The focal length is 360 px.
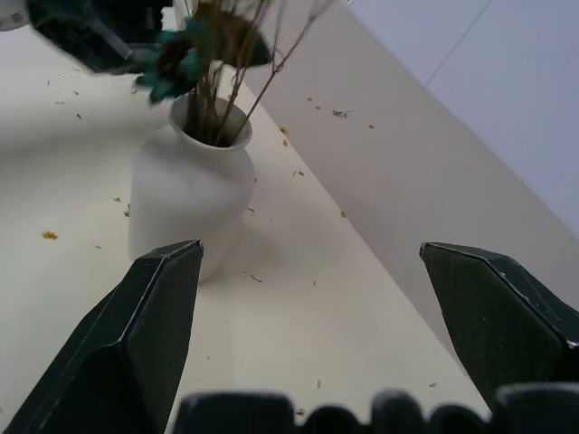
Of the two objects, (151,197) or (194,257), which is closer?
(194,257)

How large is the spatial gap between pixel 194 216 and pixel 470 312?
163mm

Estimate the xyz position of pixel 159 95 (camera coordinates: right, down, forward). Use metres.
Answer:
(-0.061, -0.059, 0.173)

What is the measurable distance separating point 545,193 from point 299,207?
42.3 centimetres

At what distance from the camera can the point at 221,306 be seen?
288 mm

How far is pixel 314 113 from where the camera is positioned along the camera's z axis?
0.500 meters

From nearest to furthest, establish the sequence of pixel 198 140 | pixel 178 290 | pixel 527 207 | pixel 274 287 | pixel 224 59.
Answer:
pixel 178 290 < pixel 224 59 < pixel 198 140 < pixel 274 287 < pixel 527 207

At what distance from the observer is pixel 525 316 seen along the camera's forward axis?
0.065 metres

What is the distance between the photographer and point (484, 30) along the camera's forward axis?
0.559 meters

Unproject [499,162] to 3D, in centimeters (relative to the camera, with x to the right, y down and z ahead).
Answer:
(35.9, -9.0, 59.3)

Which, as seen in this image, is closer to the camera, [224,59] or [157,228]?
[224,59]

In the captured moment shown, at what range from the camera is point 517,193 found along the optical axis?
585 millimetres

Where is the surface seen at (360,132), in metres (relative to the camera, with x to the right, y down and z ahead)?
(0.110, -0.123, 0.523)

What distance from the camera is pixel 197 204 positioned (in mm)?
207

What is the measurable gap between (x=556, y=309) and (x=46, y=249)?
0.296 meters

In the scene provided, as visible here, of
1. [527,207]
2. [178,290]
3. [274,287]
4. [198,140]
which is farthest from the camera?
[527,207]

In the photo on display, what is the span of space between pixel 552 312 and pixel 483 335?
0.016m

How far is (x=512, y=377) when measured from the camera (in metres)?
0.067

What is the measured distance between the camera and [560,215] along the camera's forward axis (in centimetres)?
54.4

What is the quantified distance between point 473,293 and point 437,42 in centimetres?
66.9

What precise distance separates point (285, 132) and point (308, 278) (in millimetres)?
205

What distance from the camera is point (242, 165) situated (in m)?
0.220

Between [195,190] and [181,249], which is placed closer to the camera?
[181,249]
